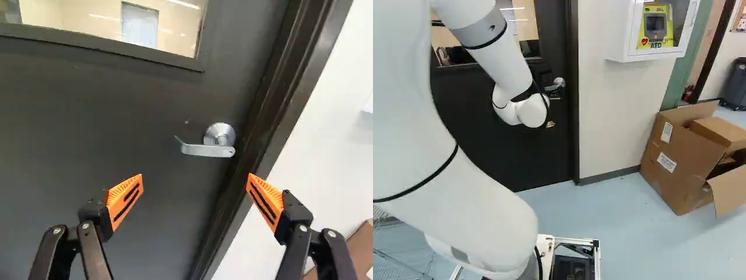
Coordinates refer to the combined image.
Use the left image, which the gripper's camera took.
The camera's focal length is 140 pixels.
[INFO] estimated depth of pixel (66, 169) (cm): 32.0
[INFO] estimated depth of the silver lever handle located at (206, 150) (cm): 29.1
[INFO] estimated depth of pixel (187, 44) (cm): 26.1
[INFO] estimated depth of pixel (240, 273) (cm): 55.9
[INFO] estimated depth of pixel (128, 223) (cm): 43.0
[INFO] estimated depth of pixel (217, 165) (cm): 39.0
